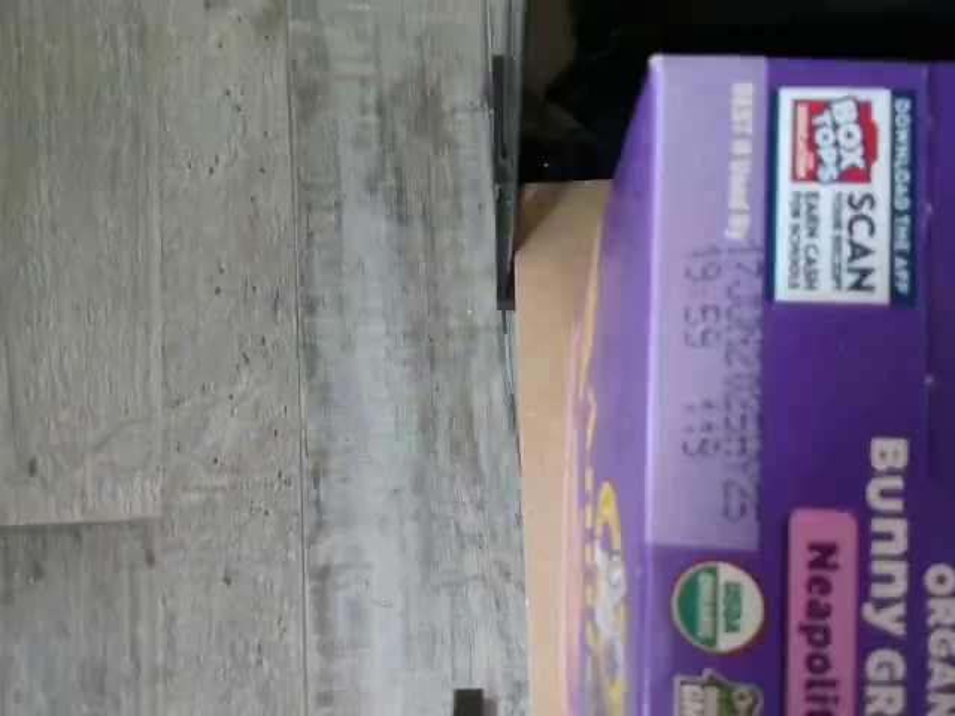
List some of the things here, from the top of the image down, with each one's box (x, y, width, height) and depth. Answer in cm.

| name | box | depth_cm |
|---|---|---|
| purple cracker box | [564, 57, 391, 659] | 10.0 |
| brown cardboard box | [515, 182, 94, 534] | 30.9 |

